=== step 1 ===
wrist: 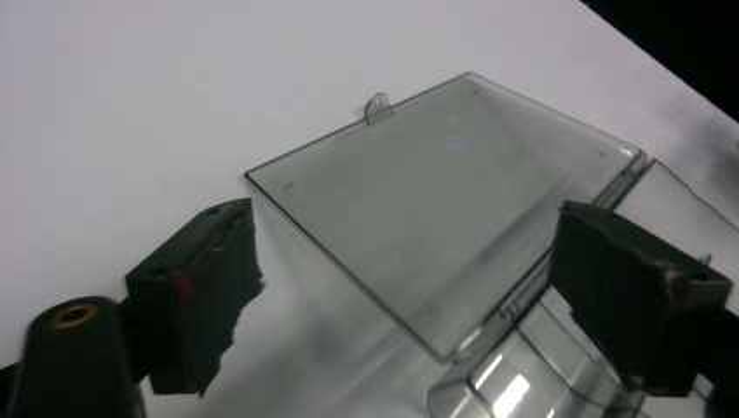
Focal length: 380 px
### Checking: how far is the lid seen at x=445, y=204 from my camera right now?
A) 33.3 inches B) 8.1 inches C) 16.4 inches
B

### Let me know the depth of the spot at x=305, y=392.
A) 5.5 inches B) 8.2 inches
A

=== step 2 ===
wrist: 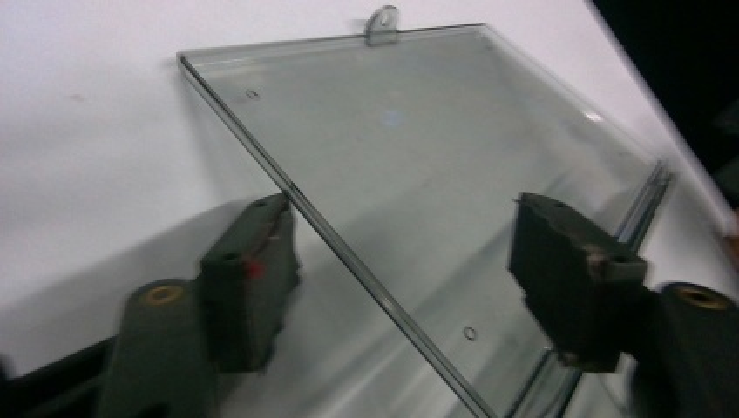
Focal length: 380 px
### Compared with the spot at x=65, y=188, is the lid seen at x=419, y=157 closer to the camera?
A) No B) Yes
A

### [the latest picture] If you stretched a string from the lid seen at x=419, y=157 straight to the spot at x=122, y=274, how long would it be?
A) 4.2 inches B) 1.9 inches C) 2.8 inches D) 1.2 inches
A

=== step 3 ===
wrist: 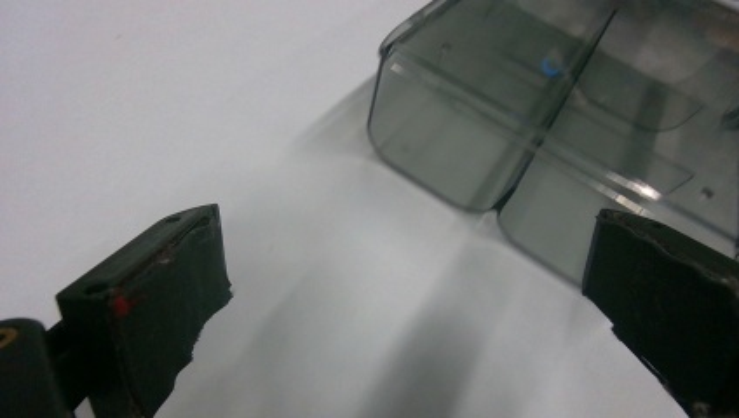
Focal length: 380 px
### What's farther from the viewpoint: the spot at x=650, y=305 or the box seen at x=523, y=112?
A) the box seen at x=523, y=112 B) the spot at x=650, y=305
A

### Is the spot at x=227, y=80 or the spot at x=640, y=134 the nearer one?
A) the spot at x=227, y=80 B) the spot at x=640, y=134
A

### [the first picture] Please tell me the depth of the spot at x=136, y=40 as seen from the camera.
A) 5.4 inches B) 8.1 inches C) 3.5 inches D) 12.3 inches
B

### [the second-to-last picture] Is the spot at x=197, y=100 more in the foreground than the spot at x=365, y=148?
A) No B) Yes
B

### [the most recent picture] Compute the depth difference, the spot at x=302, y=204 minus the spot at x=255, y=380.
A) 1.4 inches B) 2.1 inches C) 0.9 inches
A

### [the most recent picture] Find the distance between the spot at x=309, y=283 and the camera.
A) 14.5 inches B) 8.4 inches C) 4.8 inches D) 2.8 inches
C

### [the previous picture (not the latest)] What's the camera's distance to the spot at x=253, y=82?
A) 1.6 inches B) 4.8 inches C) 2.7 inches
B

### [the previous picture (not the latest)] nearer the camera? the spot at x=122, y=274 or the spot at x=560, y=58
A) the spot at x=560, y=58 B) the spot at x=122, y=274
B

